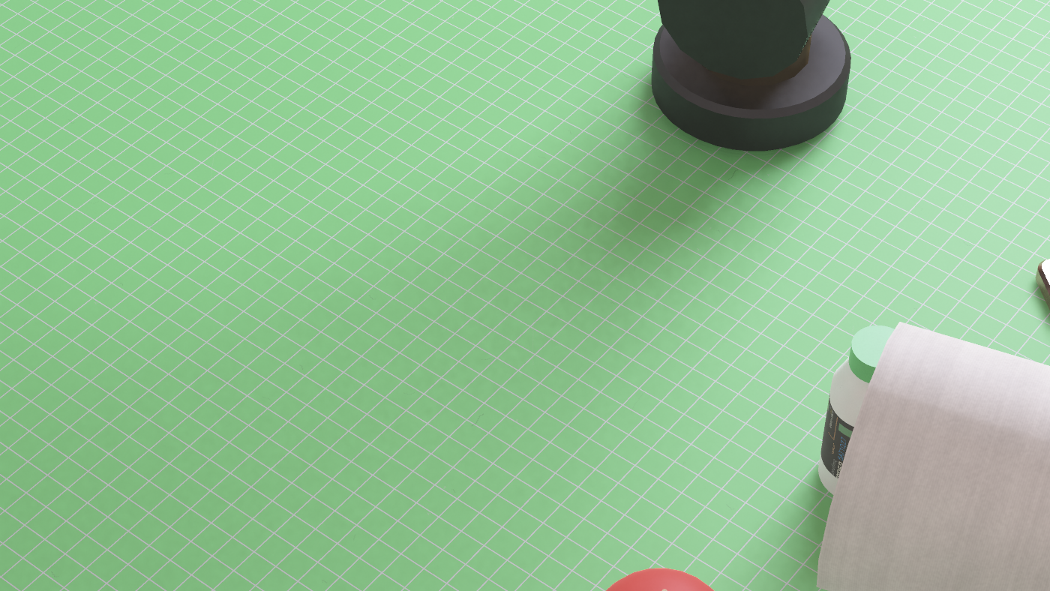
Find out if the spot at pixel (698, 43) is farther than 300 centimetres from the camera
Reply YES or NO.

NO

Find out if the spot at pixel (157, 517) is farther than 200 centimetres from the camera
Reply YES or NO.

NO

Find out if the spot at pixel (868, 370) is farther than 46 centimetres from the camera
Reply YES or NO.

YES

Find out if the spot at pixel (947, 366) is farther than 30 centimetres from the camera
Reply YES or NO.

YES

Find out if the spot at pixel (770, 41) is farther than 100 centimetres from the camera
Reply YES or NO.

YES

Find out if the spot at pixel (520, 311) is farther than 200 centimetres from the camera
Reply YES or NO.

NO

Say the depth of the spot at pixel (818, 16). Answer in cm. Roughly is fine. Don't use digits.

one hundred twenty-eight centimetres

